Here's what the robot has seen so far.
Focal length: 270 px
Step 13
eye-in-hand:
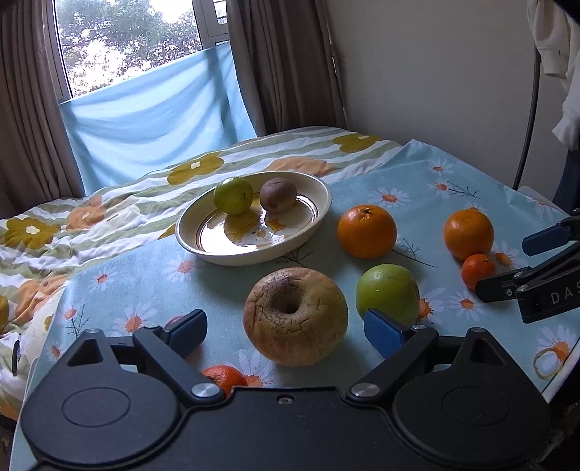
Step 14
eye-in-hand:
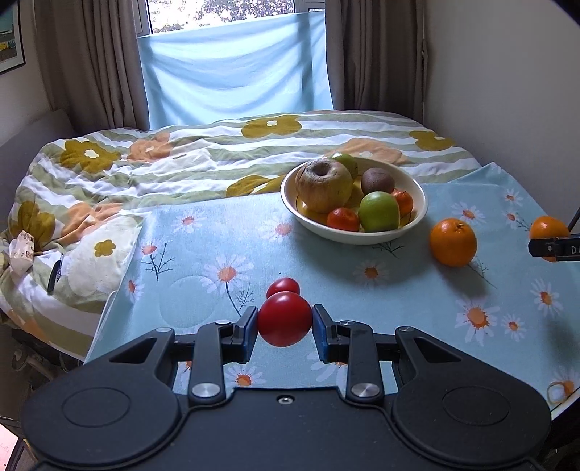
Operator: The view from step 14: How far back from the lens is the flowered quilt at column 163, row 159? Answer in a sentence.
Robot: The flowered quilt at column 163, row 159 lies at roughly 1.003 m from the camera.
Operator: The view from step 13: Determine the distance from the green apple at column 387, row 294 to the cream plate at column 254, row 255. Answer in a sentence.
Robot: The distance from the green apple at column 387, row 294 to the cream plate at column 254, row 255 is 0.135 m.
